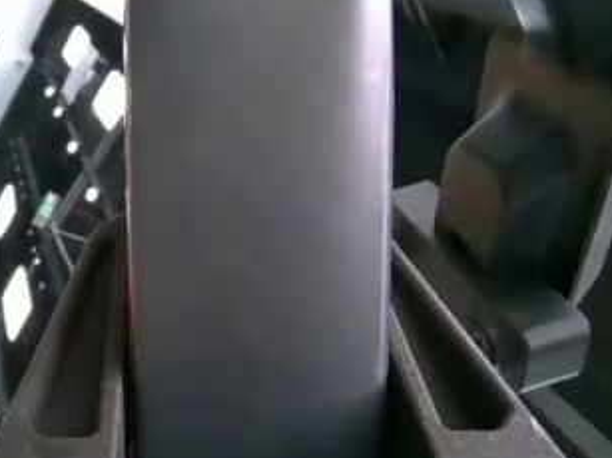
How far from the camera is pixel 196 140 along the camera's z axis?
8.0 cm

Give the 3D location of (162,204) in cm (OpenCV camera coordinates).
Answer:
(-1.8, -0.3, 7.9)

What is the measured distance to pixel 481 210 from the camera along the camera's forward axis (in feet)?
0.717

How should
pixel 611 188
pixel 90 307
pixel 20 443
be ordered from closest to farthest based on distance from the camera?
pixel 20 443 < pixel 90 307 < pixel 611 188

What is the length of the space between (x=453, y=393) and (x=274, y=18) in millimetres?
54

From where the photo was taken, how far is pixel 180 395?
8.1 cm

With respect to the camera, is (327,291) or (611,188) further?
(611,188)

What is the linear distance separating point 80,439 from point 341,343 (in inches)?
1.36

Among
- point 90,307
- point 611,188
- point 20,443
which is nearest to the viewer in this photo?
point 20,443

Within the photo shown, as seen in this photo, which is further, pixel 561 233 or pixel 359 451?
pixel 561 233

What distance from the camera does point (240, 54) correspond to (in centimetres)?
8.0

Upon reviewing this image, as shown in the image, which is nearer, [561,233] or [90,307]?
[90,307]

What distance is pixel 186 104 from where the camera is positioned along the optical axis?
0.079 meters

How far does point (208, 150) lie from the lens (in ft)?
0.262

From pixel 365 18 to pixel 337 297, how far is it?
0.034 m

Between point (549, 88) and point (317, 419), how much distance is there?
156mm

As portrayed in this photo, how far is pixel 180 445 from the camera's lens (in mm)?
82

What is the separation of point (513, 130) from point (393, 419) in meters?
0.145

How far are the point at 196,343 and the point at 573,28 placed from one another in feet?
0.517

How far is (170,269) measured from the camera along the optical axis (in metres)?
0.080

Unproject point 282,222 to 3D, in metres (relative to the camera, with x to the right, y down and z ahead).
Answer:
(-0.003, -0.001, 0.082)

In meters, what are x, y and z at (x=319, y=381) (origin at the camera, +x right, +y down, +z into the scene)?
(0.002, 0.020, 0.085)

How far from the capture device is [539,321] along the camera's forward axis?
0.205 meters
